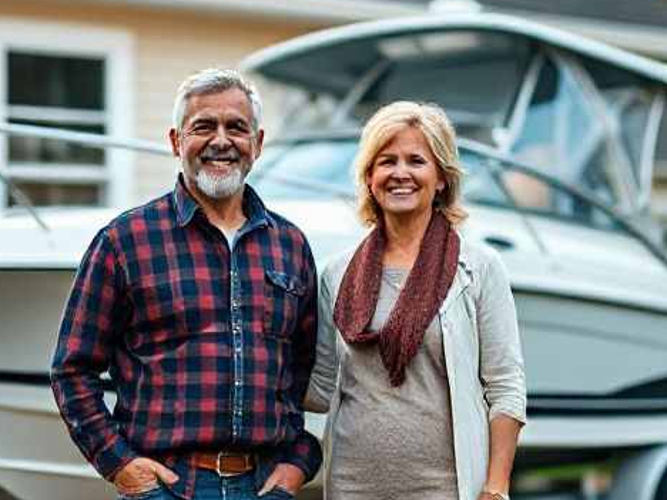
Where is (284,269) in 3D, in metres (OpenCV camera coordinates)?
(-0.12, 0.05, 3.65)

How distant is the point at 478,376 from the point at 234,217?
0.74m

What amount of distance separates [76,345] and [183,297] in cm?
28

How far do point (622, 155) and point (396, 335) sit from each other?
4.94 metres

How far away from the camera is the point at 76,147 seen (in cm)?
1071

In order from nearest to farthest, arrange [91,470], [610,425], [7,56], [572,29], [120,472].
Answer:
[120,472] < [91,470] < [610,425] < [7,56] < [572,29]

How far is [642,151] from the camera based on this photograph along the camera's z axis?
27.9 ft

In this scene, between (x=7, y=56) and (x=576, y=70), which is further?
(x=7, y=56)

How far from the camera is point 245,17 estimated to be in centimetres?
1099

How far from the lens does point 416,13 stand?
11520 millimetres

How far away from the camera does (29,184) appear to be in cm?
1028

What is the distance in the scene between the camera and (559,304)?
6.74 meters

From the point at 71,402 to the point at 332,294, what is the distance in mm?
772

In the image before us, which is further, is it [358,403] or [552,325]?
[552,325]

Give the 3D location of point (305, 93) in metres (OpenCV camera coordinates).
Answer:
(-0.16, -0.92, 8.70)

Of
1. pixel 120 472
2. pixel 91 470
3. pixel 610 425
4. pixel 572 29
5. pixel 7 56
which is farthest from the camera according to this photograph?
pixel 572 29

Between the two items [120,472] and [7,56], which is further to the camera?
[7,56]

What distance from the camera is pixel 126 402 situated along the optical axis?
3531 mm

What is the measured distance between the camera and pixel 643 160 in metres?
8.51

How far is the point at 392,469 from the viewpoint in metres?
3.66

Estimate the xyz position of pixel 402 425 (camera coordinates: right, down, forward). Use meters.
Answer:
(0.17, 0.43, 3.66)

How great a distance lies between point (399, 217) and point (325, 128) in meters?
4.56

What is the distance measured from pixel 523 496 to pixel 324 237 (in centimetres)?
216
